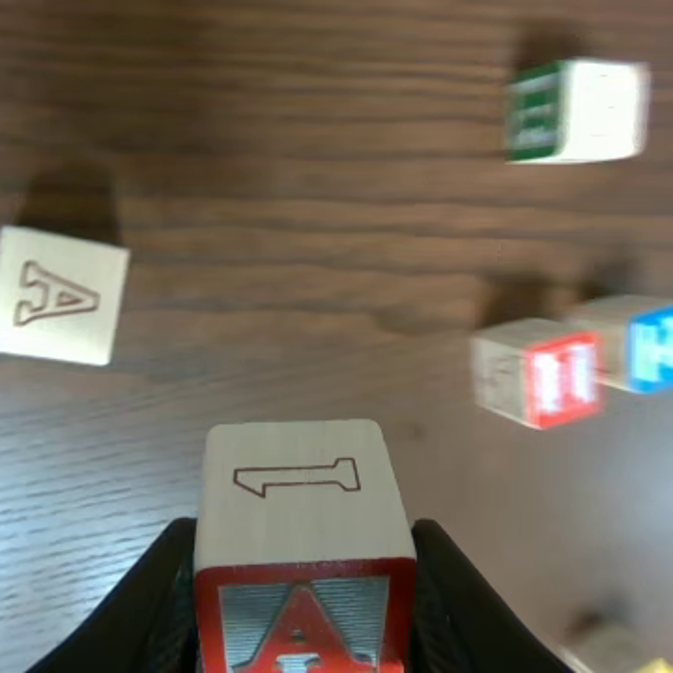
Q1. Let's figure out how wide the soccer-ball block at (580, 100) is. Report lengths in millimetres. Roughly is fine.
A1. It measures about 31mm.

